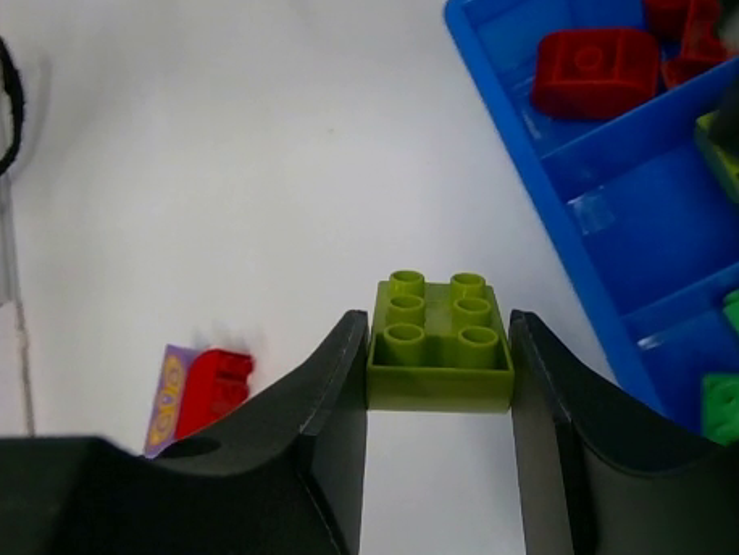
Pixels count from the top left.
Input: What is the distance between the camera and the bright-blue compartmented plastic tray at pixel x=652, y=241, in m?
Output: 0.317 metres.
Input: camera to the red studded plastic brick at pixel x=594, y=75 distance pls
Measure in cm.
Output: 31.5 centimetres.
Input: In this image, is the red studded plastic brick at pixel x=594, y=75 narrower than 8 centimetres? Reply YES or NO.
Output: YES.
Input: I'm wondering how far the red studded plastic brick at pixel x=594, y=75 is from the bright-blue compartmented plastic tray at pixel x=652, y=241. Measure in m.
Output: 0.088 metres.
